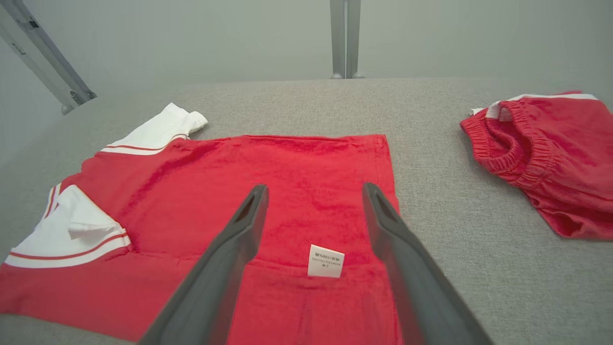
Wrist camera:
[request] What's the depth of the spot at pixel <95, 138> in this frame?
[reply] About 38.6 cm
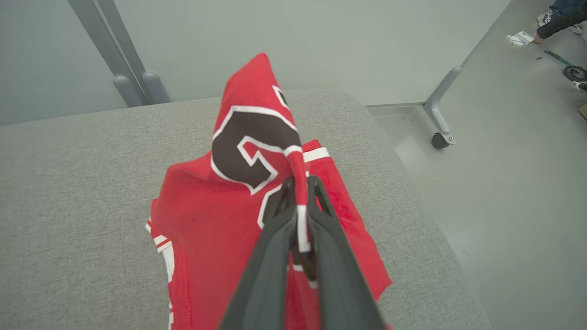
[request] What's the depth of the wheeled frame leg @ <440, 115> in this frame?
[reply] About 87.8 cm
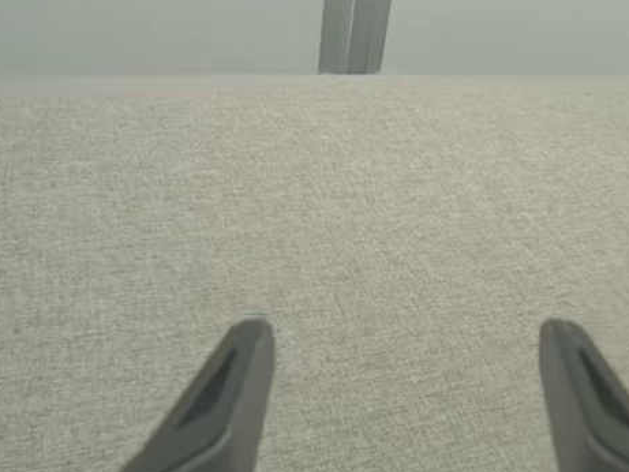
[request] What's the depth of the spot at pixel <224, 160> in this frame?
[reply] About 30.1 cm
